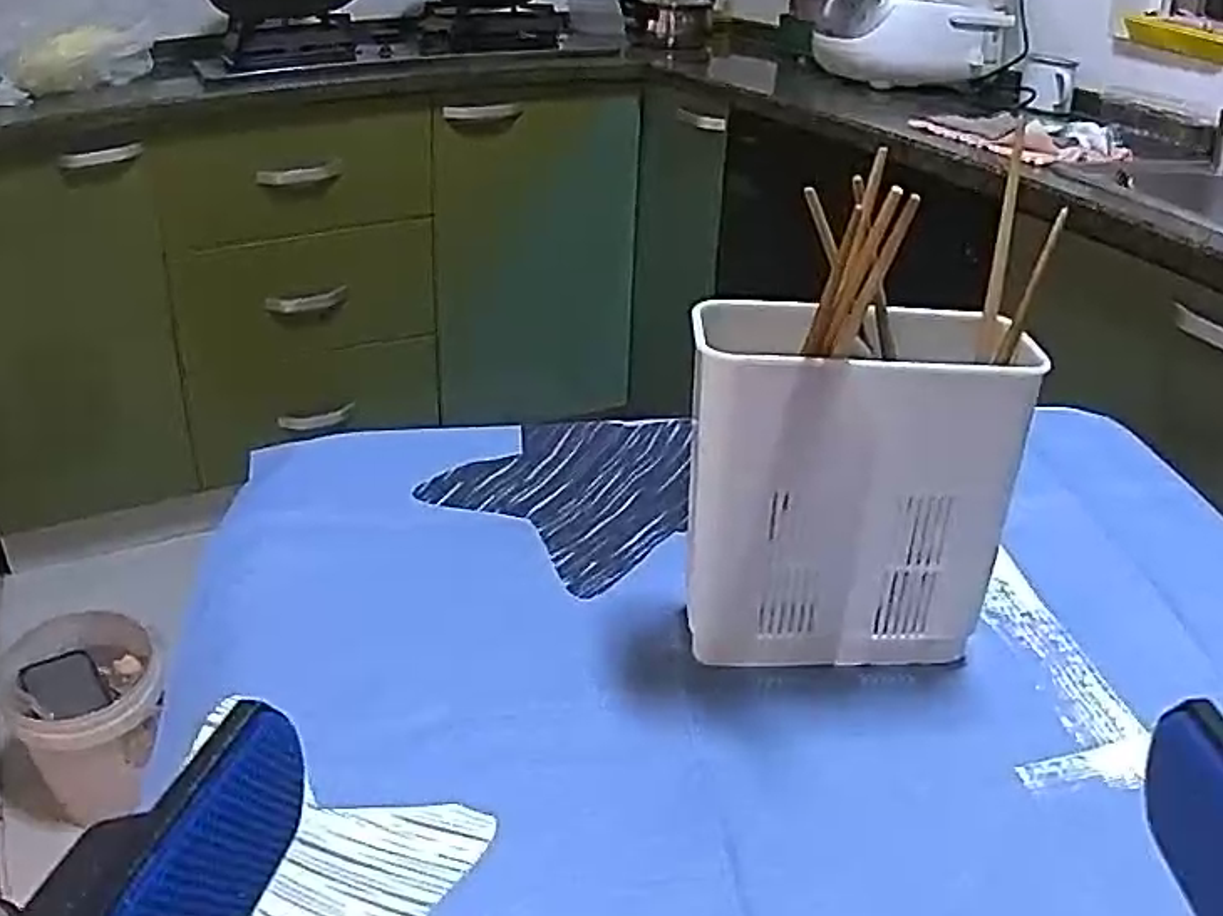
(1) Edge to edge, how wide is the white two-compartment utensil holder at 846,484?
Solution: 137 mm.
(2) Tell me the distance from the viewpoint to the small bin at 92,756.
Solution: 1056 mm.
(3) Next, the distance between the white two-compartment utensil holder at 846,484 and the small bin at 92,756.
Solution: 1109 mm.
